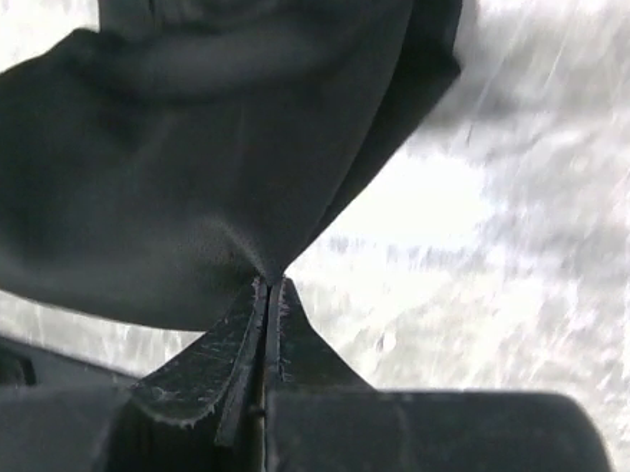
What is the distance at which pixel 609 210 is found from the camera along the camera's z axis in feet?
0.815

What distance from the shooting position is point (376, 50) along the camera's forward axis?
24.8 centimetres

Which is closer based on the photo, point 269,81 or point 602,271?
point 602,271

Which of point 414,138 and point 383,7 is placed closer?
point 383,7

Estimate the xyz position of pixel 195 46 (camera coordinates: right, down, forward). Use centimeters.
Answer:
(-6.5, -10.3, 30.0)

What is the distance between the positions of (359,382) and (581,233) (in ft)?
0.689

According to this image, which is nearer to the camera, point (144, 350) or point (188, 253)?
point (188, 253)

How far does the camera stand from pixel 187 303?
0.170m

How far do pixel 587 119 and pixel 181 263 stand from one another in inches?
7.16

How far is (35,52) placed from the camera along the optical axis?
15.15 inches

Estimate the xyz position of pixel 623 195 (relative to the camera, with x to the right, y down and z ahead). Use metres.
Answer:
(0.131, -0.017, 0.244)

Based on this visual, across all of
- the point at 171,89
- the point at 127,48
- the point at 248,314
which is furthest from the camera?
the point at 127,48

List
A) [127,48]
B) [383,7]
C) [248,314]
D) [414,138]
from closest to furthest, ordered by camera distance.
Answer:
[248,314] < [383,7] < [414,138] < [127,48]

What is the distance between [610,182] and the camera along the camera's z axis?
0.245 meters

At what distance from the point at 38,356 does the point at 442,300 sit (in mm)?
372

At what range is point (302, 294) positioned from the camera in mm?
338

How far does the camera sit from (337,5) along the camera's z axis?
266mm

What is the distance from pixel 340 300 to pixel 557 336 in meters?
0.114

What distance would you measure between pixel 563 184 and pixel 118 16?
0.268 m

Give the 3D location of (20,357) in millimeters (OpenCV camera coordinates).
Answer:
(-265, 110, 498)

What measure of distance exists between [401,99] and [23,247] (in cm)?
17.0

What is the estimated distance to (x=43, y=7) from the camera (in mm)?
369

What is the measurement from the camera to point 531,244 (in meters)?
0.268
